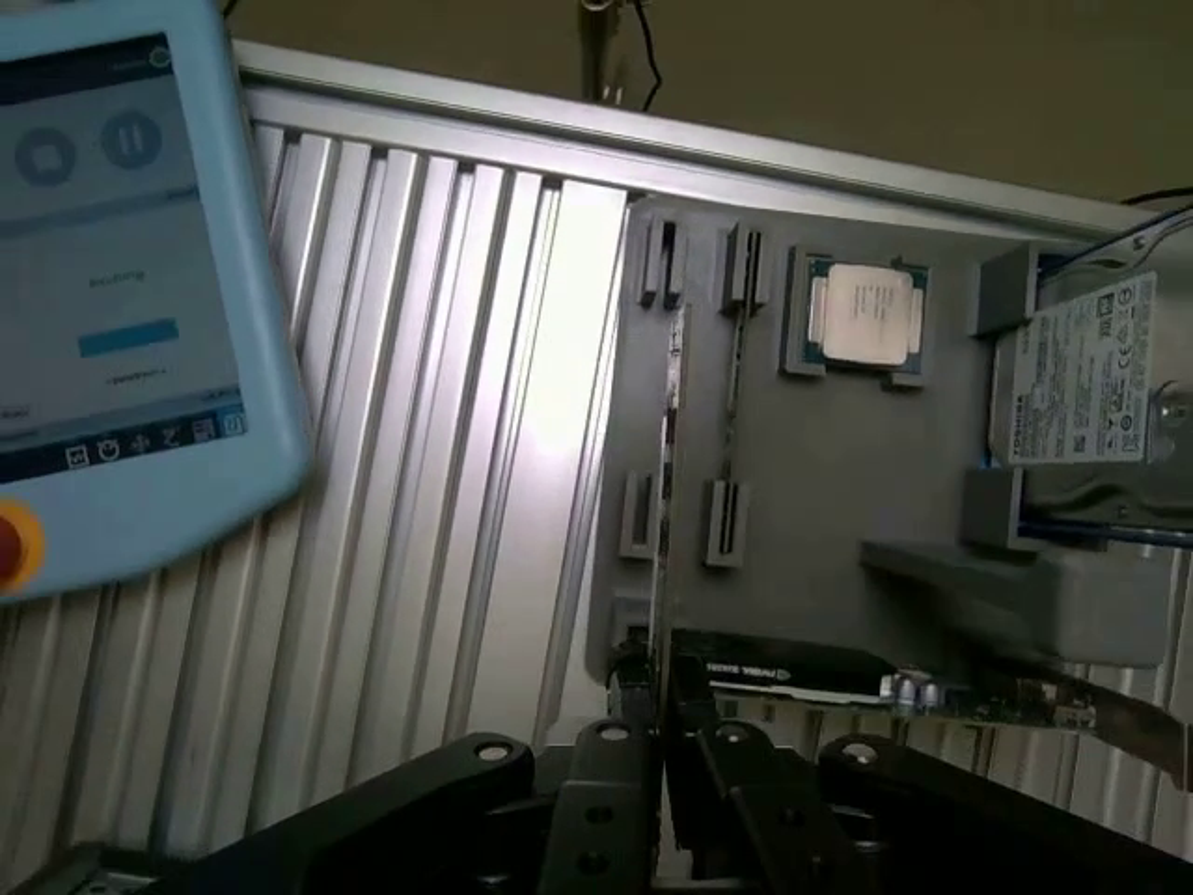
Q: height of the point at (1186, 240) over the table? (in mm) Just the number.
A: 103
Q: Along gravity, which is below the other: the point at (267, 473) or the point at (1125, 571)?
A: point at (267, 473)
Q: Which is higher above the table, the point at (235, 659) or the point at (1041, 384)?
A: point at (1041, 384)
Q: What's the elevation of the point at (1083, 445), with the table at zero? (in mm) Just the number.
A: 69
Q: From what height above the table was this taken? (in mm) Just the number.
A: 325
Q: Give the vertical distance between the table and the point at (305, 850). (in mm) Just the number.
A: 245
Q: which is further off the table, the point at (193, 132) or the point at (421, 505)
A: point at (193, 132)
